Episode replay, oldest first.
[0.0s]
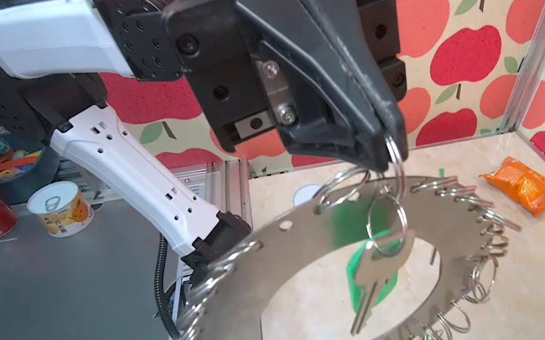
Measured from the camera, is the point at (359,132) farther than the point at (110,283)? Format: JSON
{"answer": false}
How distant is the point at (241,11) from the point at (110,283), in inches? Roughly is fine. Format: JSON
{"answer_in": 24}
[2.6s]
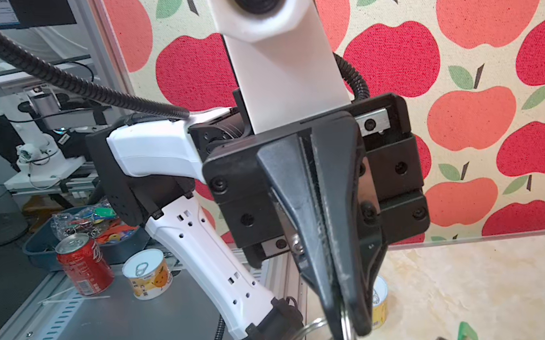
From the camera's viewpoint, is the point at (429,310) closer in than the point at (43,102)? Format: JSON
{"answer": true}
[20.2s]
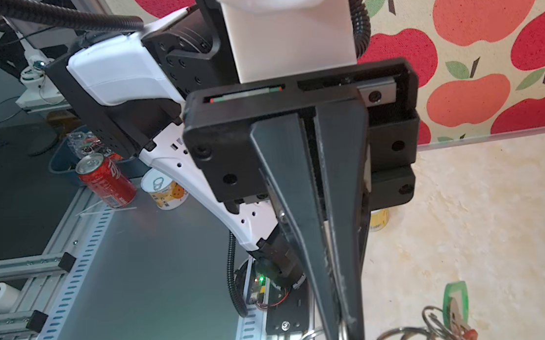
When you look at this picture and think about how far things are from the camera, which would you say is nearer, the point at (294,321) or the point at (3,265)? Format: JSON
{"answer": "point at (294,321)"}
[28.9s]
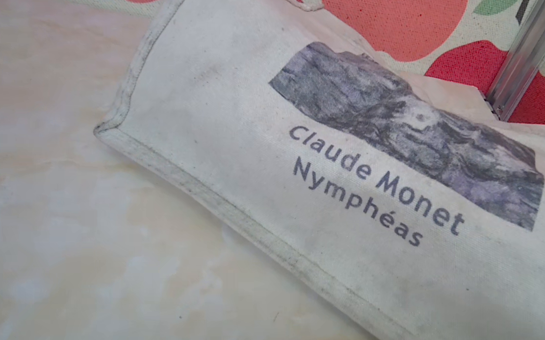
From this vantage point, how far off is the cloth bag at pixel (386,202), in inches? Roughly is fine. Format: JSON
{"answer_in": 7}
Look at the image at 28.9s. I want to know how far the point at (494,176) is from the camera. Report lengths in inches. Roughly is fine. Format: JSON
{"answer_in": 6}
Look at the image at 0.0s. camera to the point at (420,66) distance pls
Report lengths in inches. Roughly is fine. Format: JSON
{"answer_in": 27}
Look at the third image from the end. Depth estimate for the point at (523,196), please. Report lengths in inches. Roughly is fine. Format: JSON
{"answer_in": 27}
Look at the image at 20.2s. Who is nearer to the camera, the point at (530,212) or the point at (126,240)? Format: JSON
{"answer": "point at (530,212)"}
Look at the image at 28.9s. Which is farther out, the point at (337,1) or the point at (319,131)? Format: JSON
{"answer": "point at (337,1)"}
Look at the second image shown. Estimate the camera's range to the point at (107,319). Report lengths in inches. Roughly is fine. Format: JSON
{"answer_in": 29}
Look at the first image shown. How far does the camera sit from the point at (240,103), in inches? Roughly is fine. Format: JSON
{"answer_in": 6}
